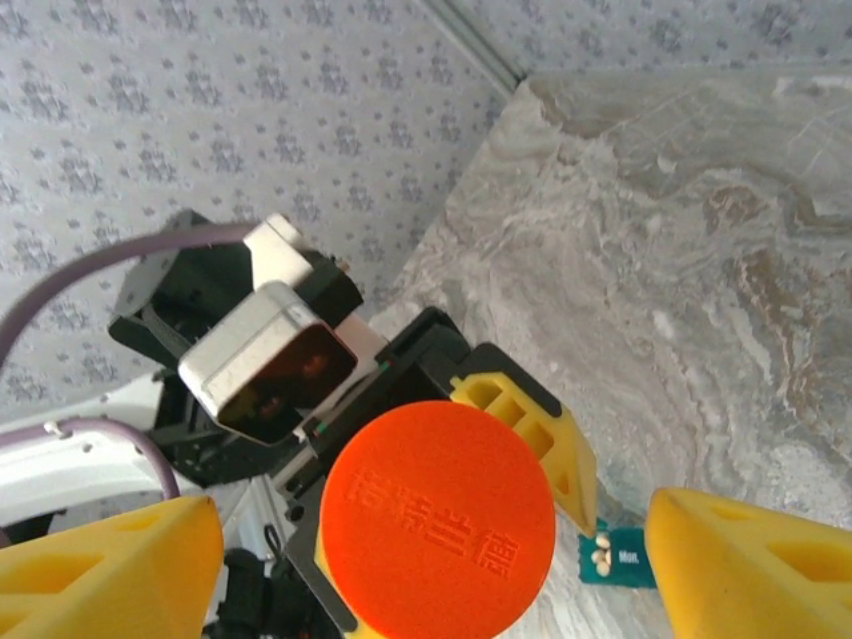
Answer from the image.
the round cap depth along approach from the jaw tips: 1.0 cm
left-right and up-down from the tool axis to the round cap: 0.1 cm to the right, then 1.1 cm down
